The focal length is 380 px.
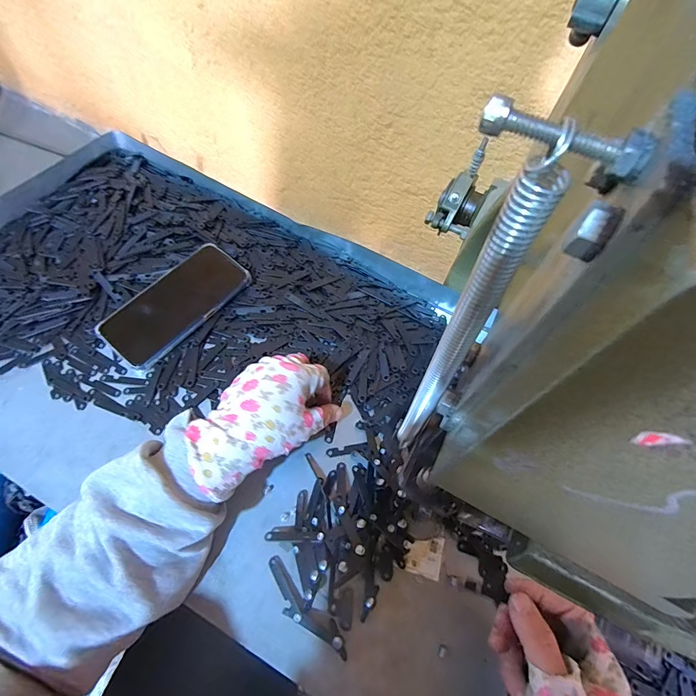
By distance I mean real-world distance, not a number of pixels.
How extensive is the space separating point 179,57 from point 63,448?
1.422m

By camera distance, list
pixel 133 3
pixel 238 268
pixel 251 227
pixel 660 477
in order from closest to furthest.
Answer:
pixel 660 477, pixel 238 268, pixel 251 227, pixel 133 3

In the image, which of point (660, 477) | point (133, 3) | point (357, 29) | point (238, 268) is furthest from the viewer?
point (133, 3)

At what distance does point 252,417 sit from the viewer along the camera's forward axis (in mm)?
298

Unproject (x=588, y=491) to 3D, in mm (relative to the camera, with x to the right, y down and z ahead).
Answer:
(62, 37, 98)

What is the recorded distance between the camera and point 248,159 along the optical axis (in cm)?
146.8

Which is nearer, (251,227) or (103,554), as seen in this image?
(103,554)

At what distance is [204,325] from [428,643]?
0.370 m

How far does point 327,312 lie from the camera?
45.4cm

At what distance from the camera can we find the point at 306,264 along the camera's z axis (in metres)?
0.483

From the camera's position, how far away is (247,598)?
0.314 m

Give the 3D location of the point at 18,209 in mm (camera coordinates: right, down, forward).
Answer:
(-417, -176, 483)

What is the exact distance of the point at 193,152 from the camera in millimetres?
1587

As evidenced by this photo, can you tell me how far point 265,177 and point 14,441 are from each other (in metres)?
1.346

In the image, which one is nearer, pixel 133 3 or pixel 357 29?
pixel 357 29

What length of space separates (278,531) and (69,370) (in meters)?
0.276

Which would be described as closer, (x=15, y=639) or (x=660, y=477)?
(x=660, y=477)

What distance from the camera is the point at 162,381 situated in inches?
15.66

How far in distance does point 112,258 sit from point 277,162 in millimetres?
1082

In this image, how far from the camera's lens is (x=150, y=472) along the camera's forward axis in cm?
26.9

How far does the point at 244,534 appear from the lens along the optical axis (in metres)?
0.337

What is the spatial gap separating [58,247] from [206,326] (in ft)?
0.724

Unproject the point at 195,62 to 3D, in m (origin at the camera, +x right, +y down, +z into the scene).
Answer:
(-0.503, -0.941, 1.258)
